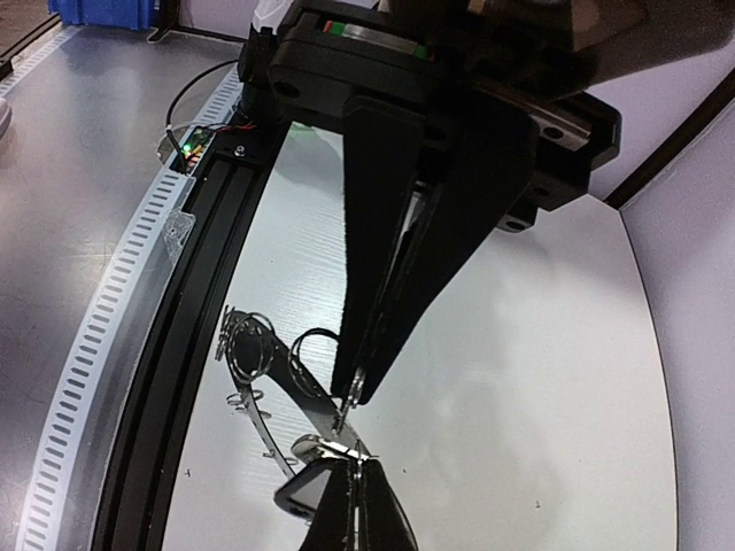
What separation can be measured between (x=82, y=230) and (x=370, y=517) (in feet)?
1.367

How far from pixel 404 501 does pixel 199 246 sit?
324 millimetres

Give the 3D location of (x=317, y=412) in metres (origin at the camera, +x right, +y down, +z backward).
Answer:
(-0.013, 0.043, -0.118)

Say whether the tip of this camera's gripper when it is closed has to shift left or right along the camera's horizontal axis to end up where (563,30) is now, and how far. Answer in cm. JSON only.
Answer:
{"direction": "right", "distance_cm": 2.6}

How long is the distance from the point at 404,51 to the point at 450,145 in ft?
0.087

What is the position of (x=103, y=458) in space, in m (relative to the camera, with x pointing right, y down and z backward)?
(-0.211, 0.151, -0.256)

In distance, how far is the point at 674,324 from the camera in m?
0.571

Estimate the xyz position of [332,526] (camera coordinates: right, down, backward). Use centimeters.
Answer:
(-0.5, 4.7, -6.4)

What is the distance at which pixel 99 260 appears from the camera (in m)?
0.338

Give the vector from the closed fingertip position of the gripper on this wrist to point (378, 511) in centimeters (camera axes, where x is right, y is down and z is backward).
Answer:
(0.4, -0.6, 2.5)

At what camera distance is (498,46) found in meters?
0.052

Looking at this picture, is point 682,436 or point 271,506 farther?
point 682,436

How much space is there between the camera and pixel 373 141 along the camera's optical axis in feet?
0.286

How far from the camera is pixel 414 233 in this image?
9.5cm

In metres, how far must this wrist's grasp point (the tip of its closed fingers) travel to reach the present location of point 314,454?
0.015

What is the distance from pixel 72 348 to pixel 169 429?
4.65 inches

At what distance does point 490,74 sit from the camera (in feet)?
0.272

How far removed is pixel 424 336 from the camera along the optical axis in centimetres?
41.8

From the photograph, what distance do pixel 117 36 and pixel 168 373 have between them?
2.017 feet

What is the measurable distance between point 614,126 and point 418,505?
13.66 inches

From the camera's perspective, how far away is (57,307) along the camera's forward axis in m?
0.301

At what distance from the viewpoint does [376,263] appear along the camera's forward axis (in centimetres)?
9.4

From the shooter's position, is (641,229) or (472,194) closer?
(472,194)

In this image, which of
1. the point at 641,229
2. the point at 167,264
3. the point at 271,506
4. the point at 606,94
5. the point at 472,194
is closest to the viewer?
the point at 472,194

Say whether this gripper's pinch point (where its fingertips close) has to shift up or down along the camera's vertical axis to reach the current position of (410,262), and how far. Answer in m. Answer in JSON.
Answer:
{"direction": "up", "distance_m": 0.055}

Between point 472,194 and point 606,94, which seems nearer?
point 472,194

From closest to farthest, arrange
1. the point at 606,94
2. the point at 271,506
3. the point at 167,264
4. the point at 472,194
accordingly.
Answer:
the point at 472,194 < the point at 271,506 < the point at 167,264 < the point at 606,94
